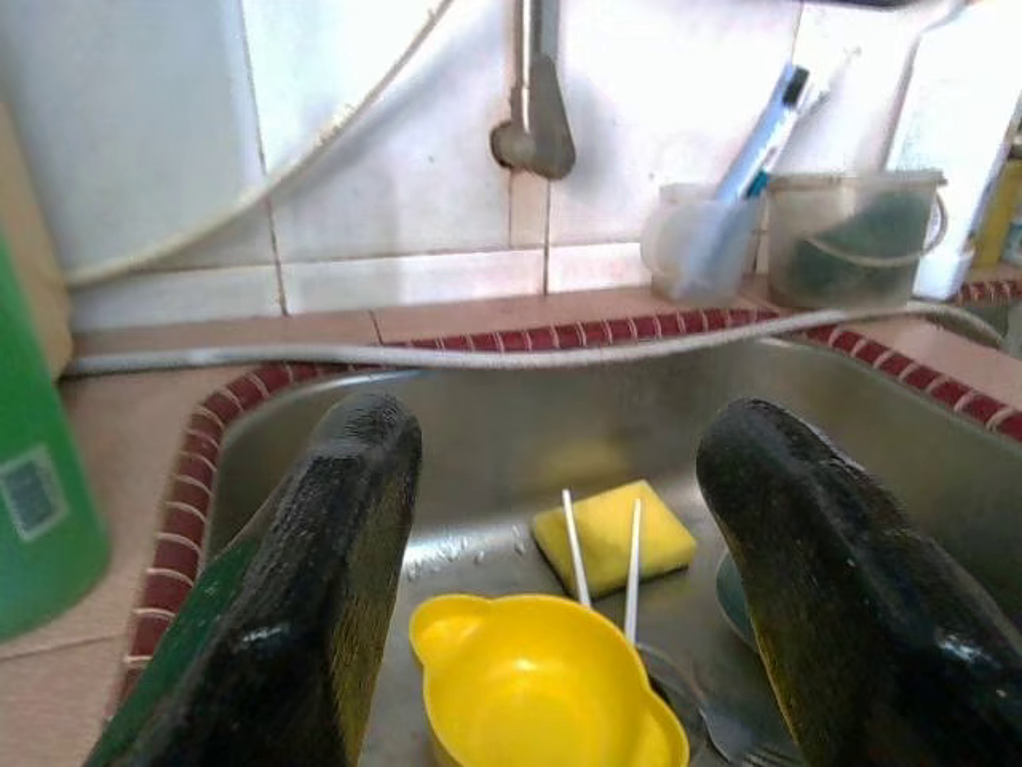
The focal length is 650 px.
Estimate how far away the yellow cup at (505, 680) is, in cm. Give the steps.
True size ≈ 10.6 cm
Edge pixels: (423, 680), (647, 680)
Size in the image = 647 − 423 = 224 px
Depth = focal length × true size ÷ size in the image = 650 × 10.6 ÷ 224 = 30.8 cm
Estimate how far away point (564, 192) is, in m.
0.469
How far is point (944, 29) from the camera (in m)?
0.450
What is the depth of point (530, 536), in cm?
45.1
